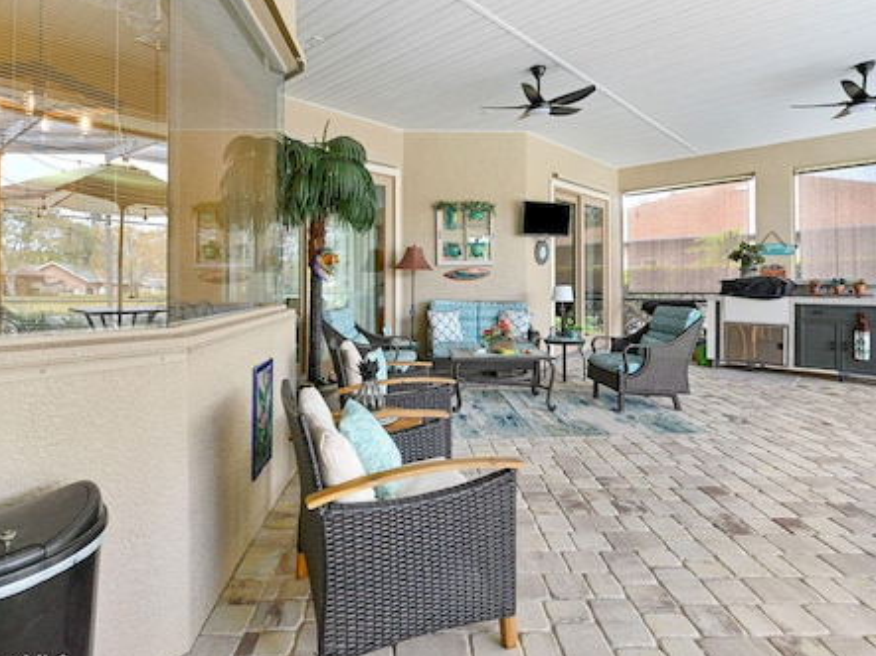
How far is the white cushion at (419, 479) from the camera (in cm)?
179.1
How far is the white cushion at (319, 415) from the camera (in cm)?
175.9
